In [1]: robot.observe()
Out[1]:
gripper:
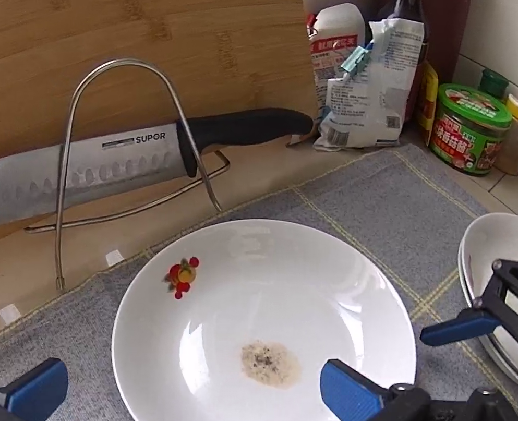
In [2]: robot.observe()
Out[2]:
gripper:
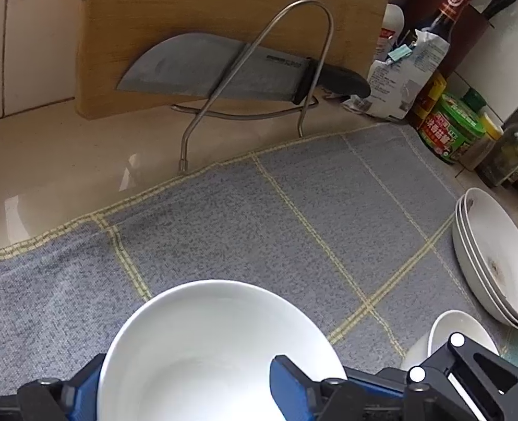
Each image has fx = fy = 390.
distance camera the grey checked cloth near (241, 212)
Around 28.9 cm

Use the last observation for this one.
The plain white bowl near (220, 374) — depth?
Around 14.9 cm

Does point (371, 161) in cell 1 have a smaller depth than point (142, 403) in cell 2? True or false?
False

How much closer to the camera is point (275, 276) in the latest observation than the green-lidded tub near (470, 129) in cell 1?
12.6 cm

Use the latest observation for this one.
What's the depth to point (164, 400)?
Around 13.3 cm

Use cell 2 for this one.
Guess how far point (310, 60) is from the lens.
Around 31.7 cm

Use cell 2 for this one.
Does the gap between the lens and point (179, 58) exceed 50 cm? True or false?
False

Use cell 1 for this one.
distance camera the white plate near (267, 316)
Around 24.9 cm

